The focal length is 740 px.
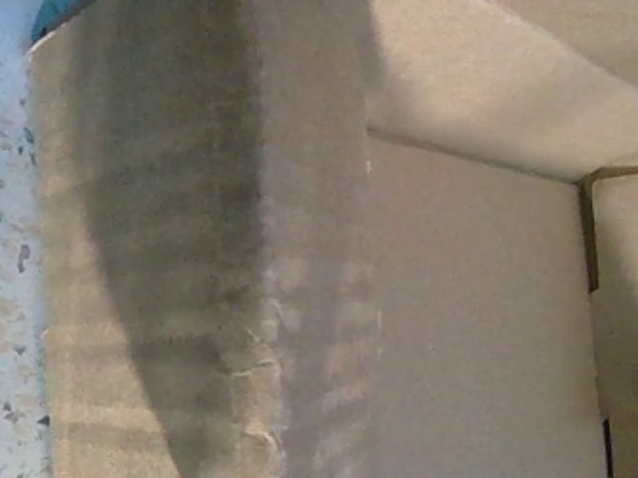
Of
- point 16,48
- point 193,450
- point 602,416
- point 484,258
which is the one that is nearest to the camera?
point 193,450

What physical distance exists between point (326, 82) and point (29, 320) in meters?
0.068

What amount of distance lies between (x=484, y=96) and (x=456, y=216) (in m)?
0.051

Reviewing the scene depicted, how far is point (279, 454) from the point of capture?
0.104 m

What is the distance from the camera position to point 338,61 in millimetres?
142

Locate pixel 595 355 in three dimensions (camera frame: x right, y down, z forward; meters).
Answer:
(0.122, 0.052, 0.345)

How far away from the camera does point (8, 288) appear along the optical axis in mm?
122

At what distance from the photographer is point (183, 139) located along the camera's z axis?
0.368 feet

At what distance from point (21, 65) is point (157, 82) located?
32 mm

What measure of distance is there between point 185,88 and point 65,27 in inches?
1.25

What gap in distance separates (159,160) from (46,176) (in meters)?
0.027

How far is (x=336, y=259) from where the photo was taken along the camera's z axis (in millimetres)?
132

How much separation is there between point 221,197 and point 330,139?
0.108 ft

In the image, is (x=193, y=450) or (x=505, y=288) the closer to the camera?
(x=193, y=450)

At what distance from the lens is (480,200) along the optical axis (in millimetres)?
280

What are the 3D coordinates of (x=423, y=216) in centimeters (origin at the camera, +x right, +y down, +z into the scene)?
(3.3, -0.7, 24.6)

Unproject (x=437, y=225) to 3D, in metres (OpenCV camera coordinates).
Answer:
(0.038, -0.004, 0.252)

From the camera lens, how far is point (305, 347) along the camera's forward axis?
4.62 inches

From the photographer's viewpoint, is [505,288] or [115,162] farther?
[505,288]

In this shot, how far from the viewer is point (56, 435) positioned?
123 millimetres

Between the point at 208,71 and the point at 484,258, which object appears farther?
the point at 484,258

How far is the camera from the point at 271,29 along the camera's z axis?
0.117m

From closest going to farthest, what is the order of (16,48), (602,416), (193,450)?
(193,450) → (16,48) → (602,416)
